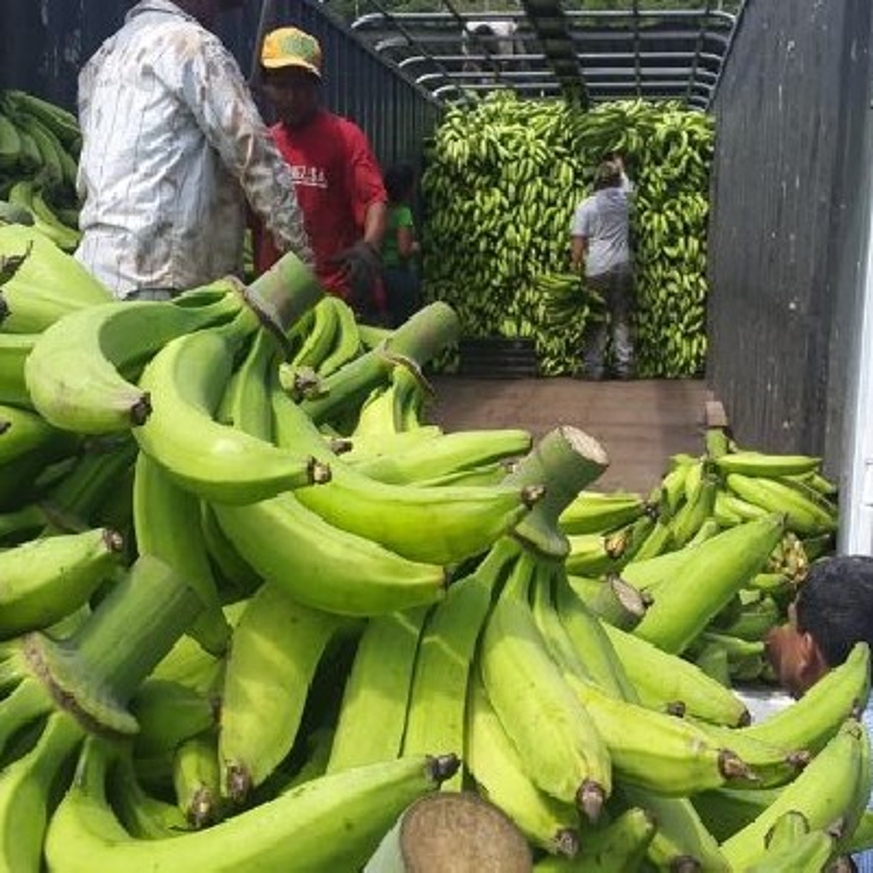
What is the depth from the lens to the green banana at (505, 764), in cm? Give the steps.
Edge pixels: (468, 701), (576, 851)
True size across the line of sight ≈ 19.5 cm
Apparent size = √((576 − 468)² + (851 − 701)²) = 185 px
Focal length ≈ 1580 px
Depth = focal length × true size ÷ apparent size = 1580 × 19.5 ÷ 185 = 166.5 cm
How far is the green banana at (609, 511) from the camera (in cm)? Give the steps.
Edge pixels: (559, 517), (649, 506)
True size across the line of sight ≈ 17.4 cm
Apparent size = √((649 − 559)² + (517 − 506)²) = 91 px
Depth = focal length × true size ÷ apparent size = 1580 × 17.4 ÷ 91 = 302.1 cm
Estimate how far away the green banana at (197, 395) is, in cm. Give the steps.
Edge pixels: (164, 346), (280, 494)
True size across the line of sight ≈ 20.6 cm
Apparent size = √((280 − 164)² + (494 − 346)²) = 188 px
Depth = focal length × true size ÷ apparent size = 1580 × 20.6 ÷ 188 = 173.1 cm
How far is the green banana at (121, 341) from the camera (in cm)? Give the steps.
Edge pixels: (27, 354), (237, 312)
True size across the line of sight ≈ 25.9 cm
Apparent size = √((237 − 27)² + (354 − 312)²) = 214 px
Depth = focal length × true size ÷ apparent size = 1580 × 25.9 ÷ 214 = 191.2 cm
